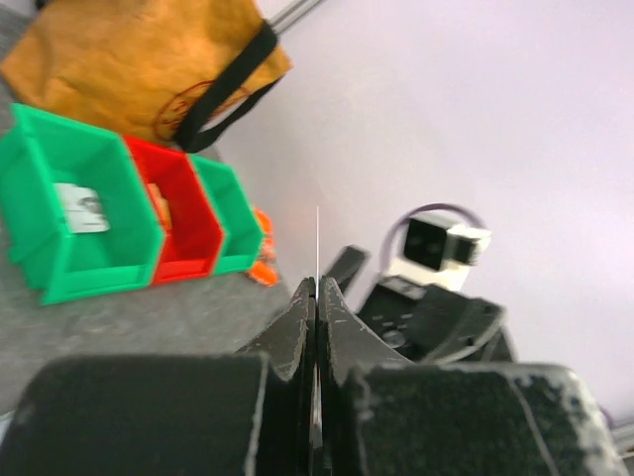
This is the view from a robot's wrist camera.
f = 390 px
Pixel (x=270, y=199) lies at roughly 864 mm from the camera.
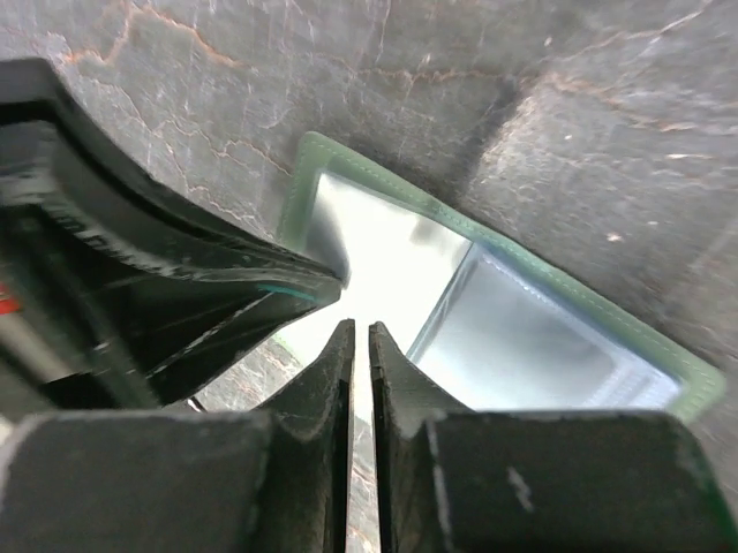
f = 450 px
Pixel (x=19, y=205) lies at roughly 82 mm from the camera.
